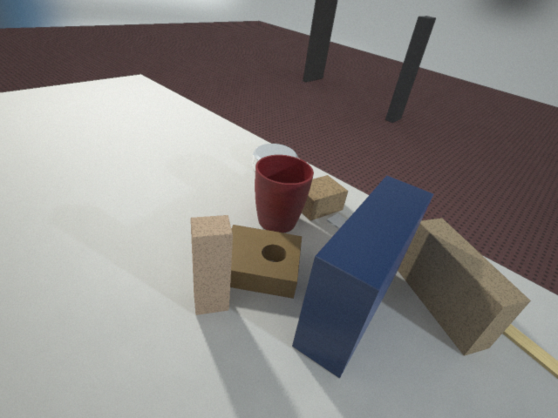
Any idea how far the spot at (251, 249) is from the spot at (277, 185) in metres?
0.09
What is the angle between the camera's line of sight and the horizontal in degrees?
36
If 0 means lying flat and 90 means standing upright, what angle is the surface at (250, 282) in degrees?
90
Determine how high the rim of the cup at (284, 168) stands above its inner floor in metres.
0.09
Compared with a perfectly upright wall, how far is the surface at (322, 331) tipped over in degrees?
0
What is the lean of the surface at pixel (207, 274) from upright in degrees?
0
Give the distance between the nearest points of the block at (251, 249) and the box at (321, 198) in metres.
0.08
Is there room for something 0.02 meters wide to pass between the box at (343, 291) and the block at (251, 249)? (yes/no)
Yes
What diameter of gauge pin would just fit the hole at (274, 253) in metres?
0.03
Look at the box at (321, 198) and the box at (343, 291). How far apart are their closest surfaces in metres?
0.09
